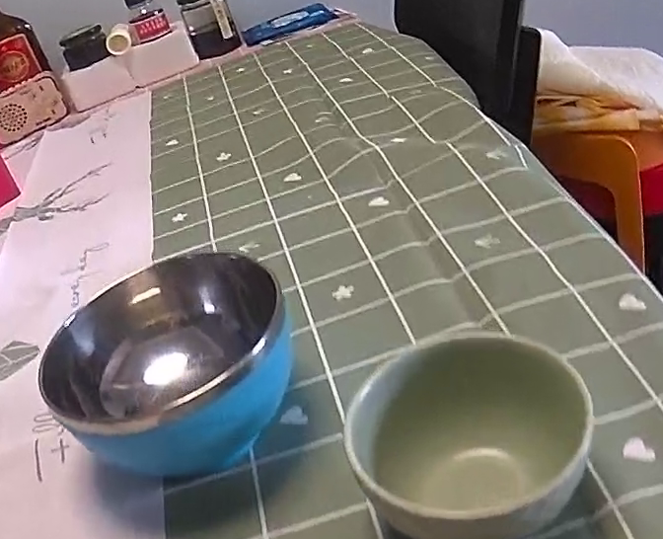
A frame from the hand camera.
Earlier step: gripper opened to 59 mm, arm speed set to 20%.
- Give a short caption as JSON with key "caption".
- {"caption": "Tableware on a checked tablecloth"}
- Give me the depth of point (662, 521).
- Roughly 27.1 cm
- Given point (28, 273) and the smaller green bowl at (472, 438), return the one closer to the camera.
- The smaller green bowl at (472, 438)
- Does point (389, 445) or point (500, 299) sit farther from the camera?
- Point (500, 299)
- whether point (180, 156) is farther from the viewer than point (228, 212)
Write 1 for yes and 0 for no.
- 1
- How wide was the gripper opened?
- 59 mm
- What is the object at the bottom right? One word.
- Bowl
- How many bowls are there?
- Two bowls
